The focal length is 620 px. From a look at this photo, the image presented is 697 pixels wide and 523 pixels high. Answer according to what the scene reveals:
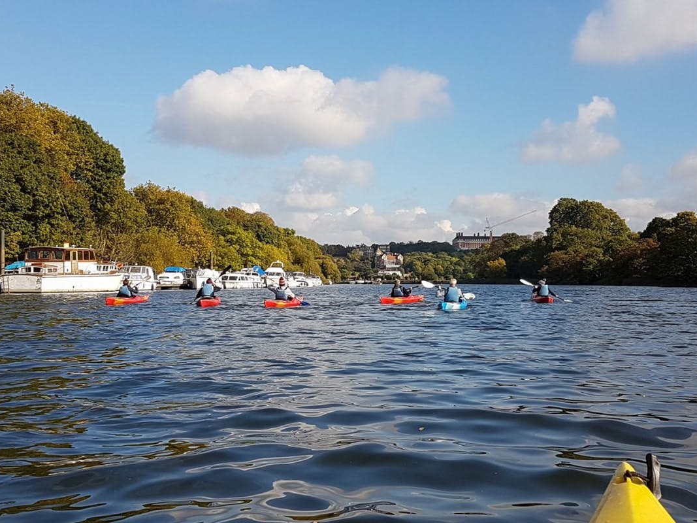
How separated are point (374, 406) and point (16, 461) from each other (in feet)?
14.6

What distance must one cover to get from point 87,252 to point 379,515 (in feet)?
175

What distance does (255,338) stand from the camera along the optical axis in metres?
18.7

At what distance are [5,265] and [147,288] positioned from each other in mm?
13325

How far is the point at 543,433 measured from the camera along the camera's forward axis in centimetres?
717

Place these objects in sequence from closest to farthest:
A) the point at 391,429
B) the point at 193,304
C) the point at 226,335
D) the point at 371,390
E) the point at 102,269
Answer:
the point at 391,429, the point at 371,390, the point at 226,335, the point at 193,304, the point at 102,269

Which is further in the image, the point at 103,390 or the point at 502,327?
the point at 502,327

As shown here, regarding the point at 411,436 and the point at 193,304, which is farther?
the point at 193,304

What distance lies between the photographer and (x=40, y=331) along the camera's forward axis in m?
19.6

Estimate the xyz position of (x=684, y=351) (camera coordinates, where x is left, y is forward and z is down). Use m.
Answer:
(-8.23, 14.95, 2.20)

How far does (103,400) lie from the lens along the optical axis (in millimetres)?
9250

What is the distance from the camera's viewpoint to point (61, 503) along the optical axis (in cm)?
501

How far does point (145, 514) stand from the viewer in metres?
4.75

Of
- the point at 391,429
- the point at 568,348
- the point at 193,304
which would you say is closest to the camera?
the point at 391,429

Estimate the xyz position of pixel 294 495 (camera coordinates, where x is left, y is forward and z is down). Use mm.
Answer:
(441, 5119, 1933)

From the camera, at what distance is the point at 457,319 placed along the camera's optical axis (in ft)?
85.3

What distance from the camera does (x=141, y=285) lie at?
61.4m

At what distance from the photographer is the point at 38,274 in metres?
48.4

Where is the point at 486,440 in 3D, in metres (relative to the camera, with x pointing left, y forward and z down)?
(-1.54, 6.85, 1.99)

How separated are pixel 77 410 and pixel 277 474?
415cm

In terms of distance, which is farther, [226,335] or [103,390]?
[226,335]

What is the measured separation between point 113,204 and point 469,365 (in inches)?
2318

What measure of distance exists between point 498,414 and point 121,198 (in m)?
63.6
